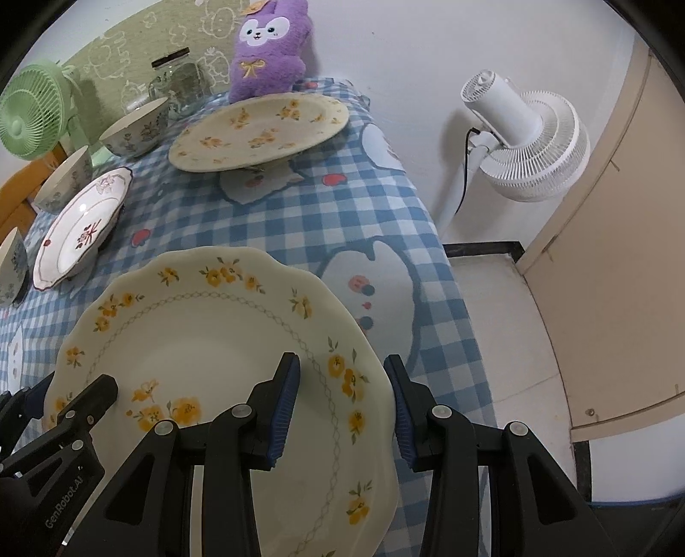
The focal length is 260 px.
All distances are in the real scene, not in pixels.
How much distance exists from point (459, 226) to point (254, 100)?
0.872 metres

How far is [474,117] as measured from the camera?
0.504 m

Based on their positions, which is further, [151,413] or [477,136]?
[477,136]

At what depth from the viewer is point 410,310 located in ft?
0.535

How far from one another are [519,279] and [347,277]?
123.2 cm

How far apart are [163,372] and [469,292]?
111.7 cm

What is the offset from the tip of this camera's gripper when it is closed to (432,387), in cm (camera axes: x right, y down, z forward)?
(5.2, 1.7, 1.1)

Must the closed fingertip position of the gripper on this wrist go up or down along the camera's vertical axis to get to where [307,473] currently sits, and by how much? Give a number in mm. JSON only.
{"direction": "down", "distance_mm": 43}

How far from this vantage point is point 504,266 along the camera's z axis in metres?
1.093

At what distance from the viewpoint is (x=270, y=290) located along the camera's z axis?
0.433 ft

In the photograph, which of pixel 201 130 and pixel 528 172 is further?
pixel 528 172

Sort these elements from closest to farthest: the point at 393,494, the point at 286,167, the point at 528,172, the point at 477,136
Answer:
1. the point at 393,494
2. the point at 286,167
3. the point at 528,172
4. the point at 477,136

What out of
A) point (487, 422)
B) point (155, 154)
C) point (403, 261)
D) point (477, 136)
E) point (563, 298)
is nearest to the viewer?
point (487, 422)

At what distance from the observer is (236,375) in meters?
0.126

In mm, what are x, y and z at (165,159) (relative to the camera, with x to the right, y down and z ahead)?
(-236, -183, 265)

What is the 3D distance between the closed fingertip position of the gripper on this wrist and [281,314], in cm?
4.1

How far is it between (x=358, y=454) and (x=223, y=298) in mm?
107

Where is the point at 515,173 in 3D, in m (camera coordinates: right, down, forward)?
(0.333, -0.230, 0.383)

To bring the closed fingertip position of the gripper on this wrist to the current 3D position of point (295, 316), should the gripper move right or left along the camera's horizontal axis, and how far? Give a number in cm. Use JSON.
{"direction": "left", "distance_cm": 2.3}

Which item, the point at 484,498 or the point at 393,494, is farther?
the point at 484,498

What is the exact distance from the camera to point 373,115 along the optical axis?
503 mm

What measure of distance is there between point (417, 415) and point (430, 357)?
0.079 m

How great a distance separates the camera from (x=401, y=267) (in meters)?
0.179

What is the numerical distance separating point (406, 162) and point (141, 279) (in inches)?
26.98

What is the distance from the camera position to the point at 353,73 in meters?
0.404

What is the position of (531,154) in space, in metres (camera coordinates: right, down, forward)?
(0.359, -0.263, 0.348)

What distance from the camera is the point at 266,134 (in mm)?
266
